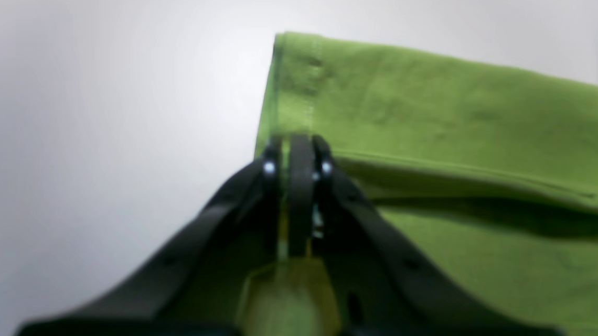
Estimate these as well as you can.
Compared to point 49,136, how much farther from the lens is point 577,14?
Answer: The gap is 2.7 centimeters.
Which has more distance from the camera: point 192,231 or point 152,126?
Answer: It would be point 152,126.
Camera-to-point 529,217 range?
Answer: Maybe 14.4 centimeters.
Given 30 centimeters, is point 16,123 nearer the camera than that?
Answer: yes
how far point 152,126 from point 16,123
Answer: Estimated: 7.9 centimeters.
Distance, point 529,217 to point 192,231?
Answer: Close to 16.0 centimeters.
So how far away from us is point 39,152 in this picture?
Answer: Depth: 15.3 centimeters.
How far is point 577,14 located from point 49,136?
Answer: About 32.7 centimeters.
